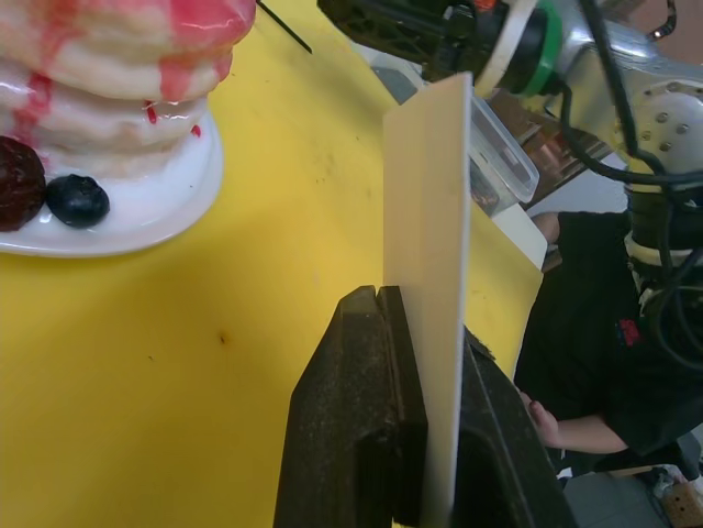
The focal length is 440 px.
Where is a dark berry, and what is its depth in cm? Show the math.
Location: (77, 200)
Endpoints: (77, 176), (77, 228)
Size in pixels = 228 - 176 = 52 px
Physical size ≈ 1.3 cm
Depth = focal length * physical size / size in pixels = 440 * 1.3 / 52 = 11.0 cm
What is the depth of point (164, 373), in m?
0.115
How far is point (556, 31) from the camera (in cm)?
23.8
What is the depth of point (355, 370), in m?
0.063
